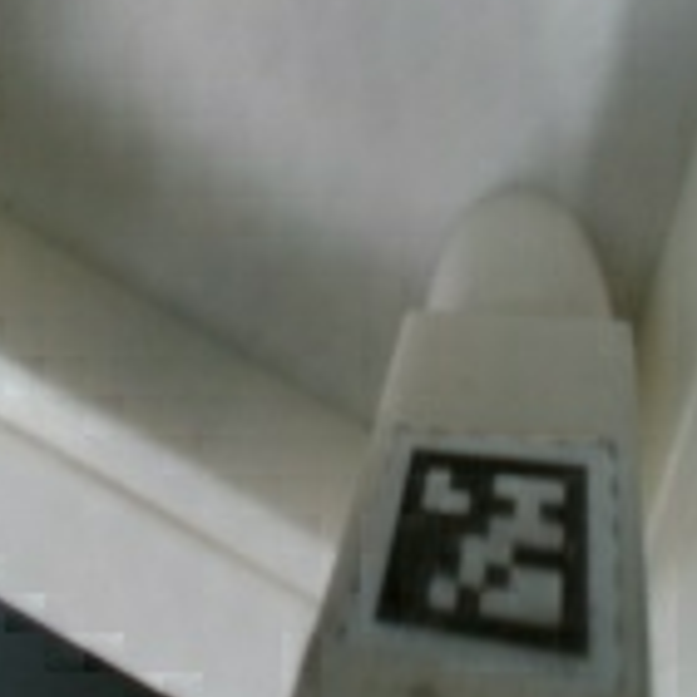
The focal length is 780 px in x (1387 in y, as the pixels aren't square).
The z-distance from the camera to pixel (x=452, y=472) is 3.6in.
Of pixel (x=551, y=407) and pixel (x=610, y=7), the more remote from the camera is pixel (x=610, y=7).
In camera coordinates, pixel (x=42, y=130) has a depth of 5.6in.
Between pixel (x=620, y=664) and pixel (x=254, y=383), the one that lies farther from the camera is pixel (x=254, y=383).
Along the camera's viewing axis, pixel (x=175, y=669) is 5.3in out.
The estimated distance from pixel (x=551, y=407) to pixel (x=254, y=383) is 2.4in.
